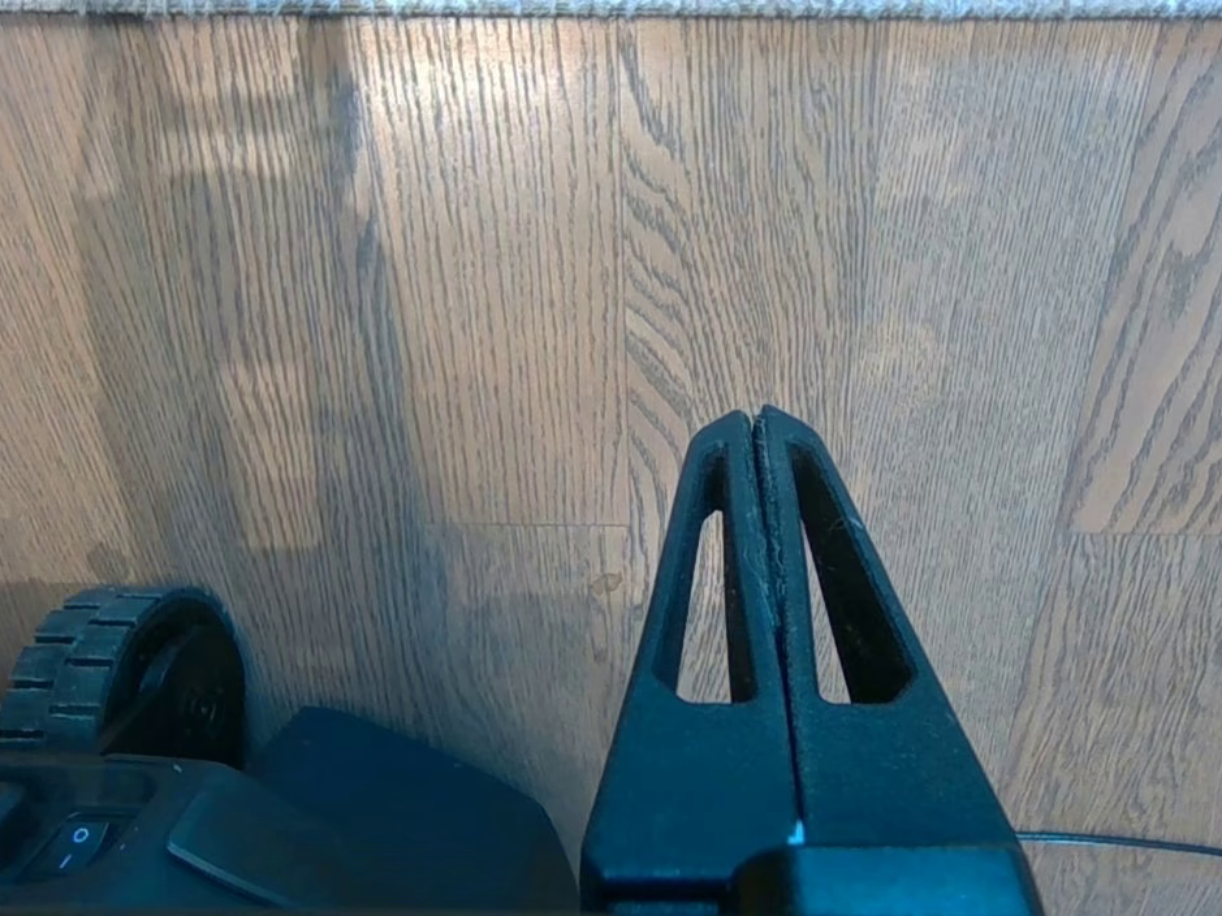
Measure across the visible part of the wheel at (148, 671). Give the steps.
Actual span ≈ 12.6 cm
Edge pixels: (16, 664), (241, 677)
Span in pixels = √((241 - 16)² + (677 - 664)²) = 225 px
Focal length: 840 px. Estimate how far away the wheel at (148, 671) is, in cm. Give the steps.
Depth = focal length · actual span / span in pixels = 840 · 12.6 / 225 = 47.0 cm
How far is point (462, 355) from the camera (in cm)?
45.8
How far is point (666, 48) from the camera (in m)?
0.39
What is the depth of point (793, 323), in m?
0.44
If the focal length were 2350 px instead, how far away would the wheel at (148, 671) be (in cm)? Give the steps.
Depth = focal length · actual span / span in pixels = 2350 · 12.6 / 225 = 131.6 cm
